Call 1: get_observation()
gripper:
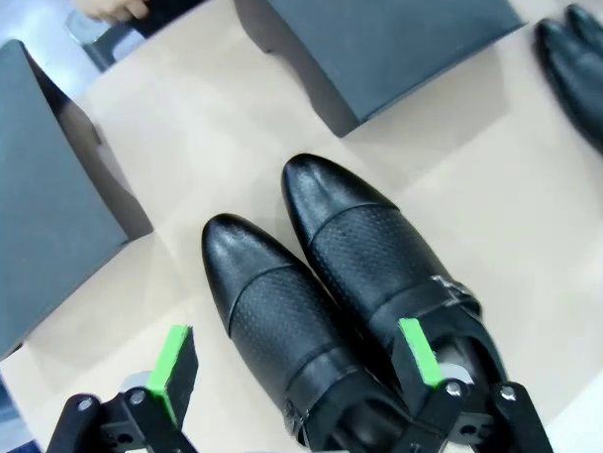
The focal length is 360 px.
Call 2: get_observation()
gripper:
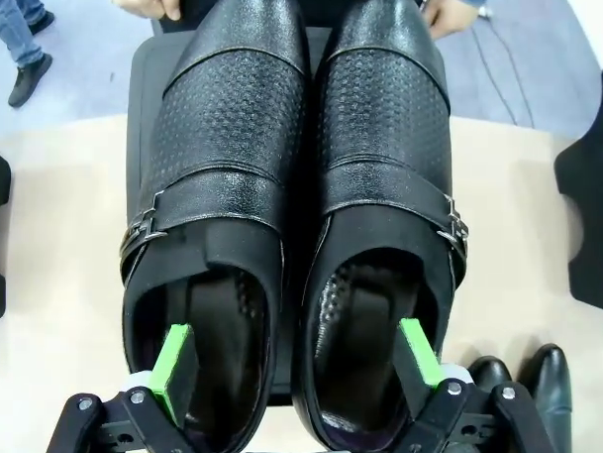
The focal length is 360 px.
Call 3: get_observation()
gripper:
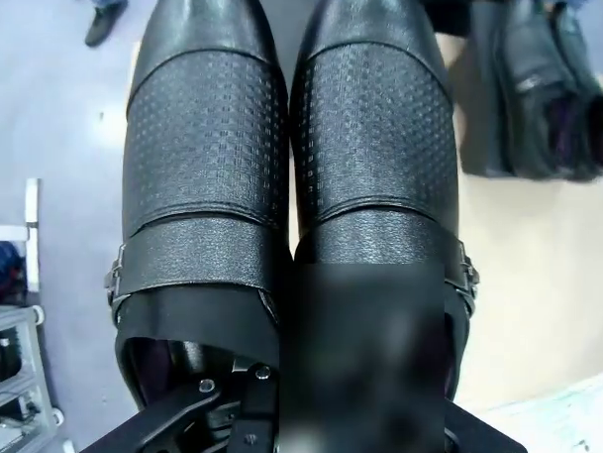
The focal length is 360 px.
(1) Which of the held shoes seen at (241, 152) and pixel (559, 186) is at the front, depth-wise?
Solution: The held shoes seen at (241, 152)
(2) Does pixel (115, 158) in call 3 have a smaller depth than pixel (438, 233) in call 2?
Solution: No
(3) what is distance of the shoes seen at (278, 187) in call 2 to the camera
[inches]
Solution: About 5.8 inches
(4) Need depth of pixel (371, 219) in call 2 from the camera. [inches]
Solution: About 5.2 inches
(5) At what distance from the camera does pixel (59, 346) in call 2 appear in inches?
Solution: About 10.8 inches
